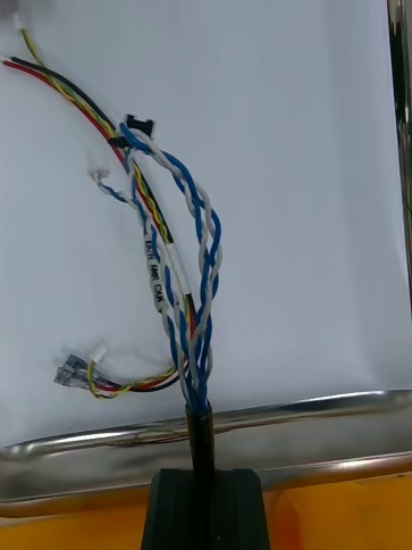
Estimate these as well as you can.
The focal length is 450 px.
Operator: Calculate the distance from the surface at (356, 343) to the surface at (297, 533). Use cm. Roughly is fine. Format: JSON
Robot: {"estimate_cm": 10}
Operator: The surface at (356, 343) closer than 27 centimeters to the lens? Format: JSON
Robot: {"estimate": true}
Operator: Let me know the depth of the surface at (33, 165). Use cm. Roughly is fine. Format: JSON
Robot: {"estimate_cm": 19}
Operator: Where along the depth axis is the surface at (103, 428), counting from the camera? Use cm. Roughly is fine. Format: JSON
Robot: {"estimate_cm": 23}
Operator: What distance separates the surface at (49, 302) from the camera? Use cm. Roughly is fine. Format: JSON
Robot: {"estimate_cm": 21}
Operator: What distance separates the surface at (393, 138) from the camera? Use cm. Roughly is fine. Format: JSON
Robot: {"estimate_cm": 18}
